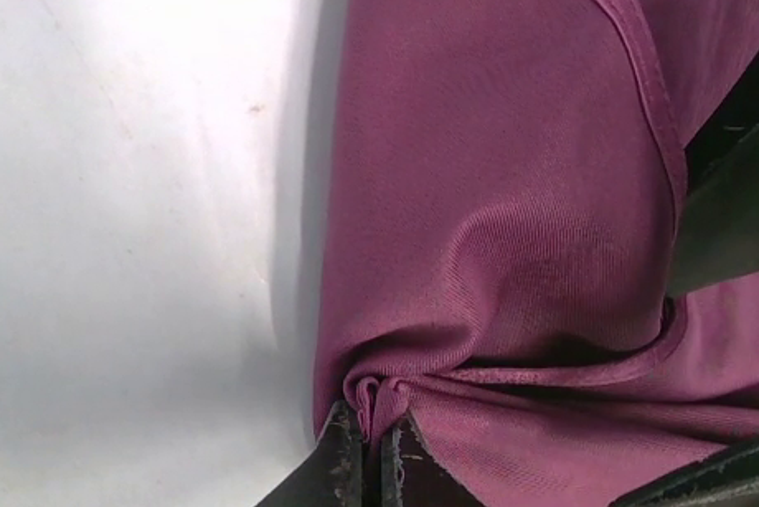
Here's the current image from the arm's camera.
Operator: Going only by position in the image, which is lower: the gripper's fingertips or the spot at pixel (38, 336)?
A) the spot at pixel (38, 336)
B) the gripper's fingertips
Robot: B)
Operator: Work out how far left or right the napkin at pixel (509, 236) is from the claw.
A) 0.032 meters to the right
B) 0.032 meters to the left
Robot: A)
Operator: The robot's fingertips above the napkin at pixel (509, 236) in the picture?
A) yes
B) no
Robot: B)
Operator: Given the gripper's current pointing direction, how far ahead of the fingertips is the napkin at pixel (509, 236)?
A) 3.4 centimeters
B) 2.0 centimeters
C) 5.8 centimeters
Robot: A)
